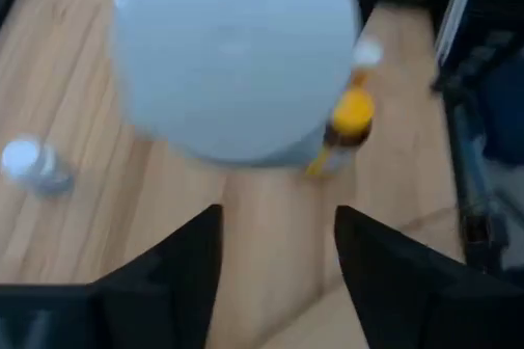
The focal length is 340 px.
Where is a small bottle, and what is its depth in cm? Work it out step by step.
Pixel: (33, 166)
Edge pixels: (5, 148), (72, 186)
Apparent size = √((72 − 5)² + (186 − 148)²) = 77 px
Actual size ≈ 9.2 cm
Distance = focal length × actual size ÷ apparent size = 340 × 9.2 ÷ 77 = 40.6 cm
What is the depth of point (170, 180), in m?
0.457
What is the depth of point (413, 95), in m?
0.554
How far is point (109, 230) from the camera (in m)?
0.424
